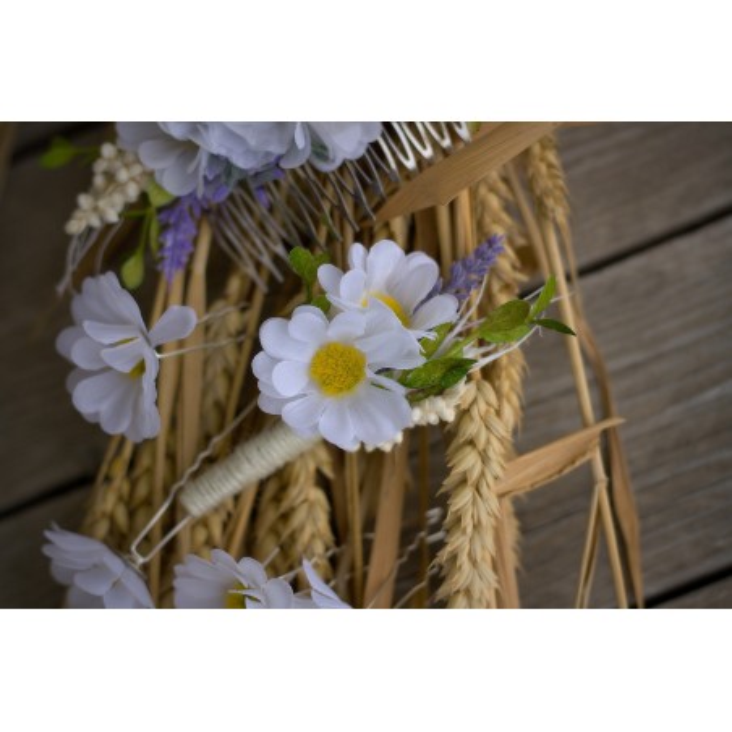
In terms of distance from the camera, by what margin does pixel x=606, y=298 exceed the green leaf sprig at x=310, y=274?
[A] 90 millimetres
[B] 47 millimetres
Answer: [A]
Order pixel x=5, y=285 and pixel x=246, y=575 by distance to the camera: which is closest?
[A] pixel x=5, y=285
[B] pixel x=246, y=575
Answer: [B]
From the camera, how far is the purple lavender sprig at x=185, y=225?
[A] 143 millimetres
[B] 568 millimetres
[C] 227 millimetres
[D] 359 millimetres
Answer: [D]
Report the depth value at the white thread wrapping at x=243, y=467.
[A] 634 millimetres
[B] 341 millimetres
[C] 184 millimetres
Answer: [B]
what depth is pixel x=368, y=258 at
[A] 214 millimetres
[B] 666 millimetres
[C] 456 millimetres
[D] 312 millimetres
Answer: [D]
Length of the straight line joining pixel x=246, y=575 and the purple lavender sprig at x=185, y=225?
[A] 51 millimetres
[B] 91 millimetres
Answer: [B]
